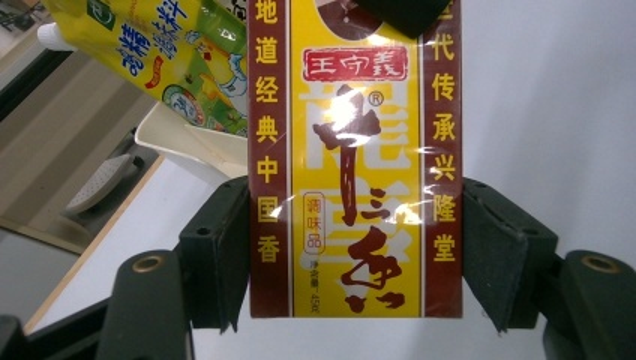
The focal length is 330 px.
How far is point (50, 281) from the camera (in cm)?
118.3
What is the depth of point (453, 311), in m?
0.081
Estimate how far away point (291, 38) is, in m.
0.081
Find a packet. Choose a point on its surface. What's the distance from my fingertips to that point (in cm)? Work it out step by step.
Where the fingertips would meet: pixel (346, 201), depth ≈ 11.4 cm
Packet: pixel (354, 138), depth ≈ 8.1 cm
Ahead = object depth - fingertip depth = 8.1 - 11.4 = -3.3 cm
Right of the fingertips ≈ -0.1 cm
Down from the fingertips ≈ -1.8 cm
Total distance = √(ahead² + right² + down²) = √((-3.3)² + (-0.1)² + (-1.8)²) = 3.8 cm
